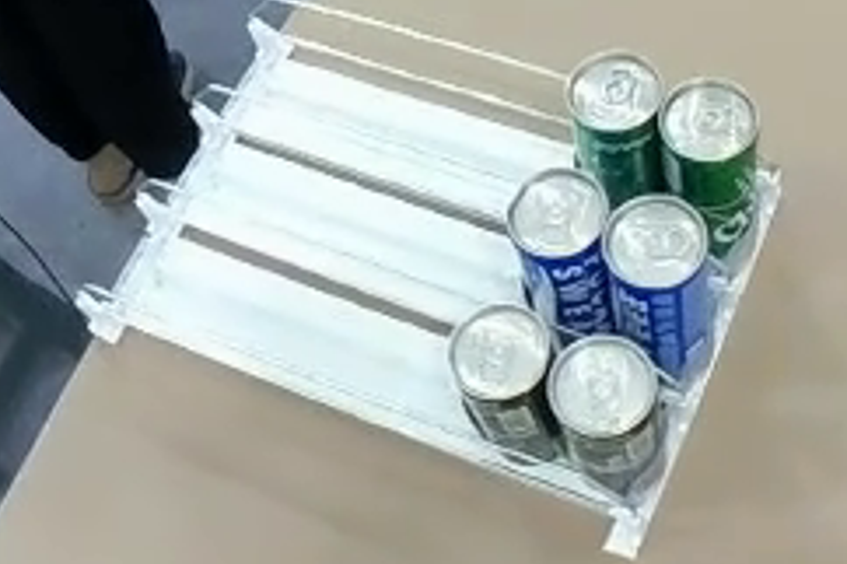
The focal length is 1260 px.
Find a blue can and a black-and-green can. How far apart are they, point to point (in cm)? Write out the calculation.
Blue can: pixel (656, 236), depth ≈ 61.5 cm
Black-and-green can: pixel (708, 124), depth ≈ 64.4 cm
Offset in the image plane ≈ 6.4 cm
Depth offset = 64.4 − 61.5 = 2.9 cm
Total distance = √(offset in the image plane² + depth offset²) = √(6.4² + 2.9²) = 7.0 cm
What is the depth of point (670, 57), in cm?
83.9
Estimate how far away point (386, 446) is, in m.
0.726
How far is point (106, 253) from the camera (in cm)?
188.2
